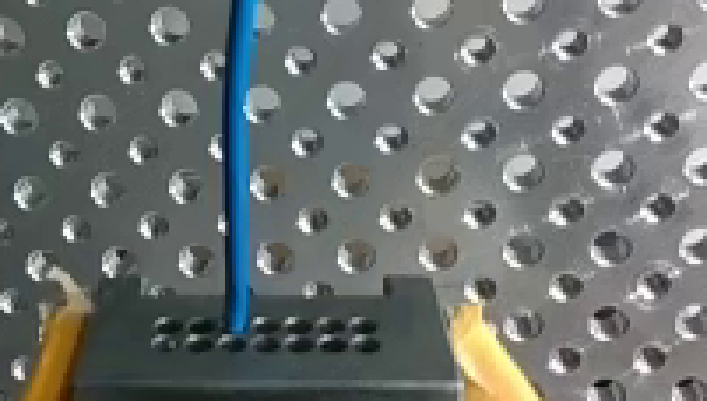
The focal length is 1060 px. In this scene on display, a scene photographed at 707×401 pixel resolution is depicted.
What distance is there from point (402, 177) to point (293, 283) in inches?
1.55

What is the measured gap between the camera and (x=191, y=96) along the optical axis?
0.820 ft

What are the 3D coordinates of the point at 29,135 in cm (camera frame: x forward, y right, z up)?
(25.3, -7.9, 1.6)

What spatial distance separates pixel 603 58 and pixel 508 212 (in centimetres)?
4.2

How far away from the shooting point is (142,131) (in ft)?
0.827

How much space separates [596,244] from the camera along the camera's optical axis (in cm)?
26.3

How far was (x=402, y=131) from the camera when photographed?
10.02 inches

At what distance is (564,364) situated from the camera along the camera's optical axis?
0.903 feet

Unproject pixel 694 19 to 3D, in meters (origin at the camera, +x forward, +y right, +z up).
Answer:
(0.240, 0.074, 0.039)

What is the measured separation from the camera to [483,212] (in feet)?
0.856

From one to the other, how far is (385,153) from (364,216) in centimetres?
1.7

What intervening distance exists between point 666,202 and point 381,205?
66mm

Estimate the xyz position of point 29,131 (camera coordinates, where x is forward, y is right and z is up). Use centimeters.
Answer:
(25.3, -7.9, 1.7)

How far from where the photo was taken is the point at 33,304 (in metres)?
0.270

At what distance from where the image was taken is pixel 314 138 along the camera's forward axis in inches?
10.11

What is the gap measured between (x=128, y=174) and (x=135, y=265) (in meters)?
0.025

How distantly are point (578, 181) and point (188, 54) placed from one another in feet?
0.315

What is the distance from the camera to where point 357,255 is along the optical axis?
26.6 cm
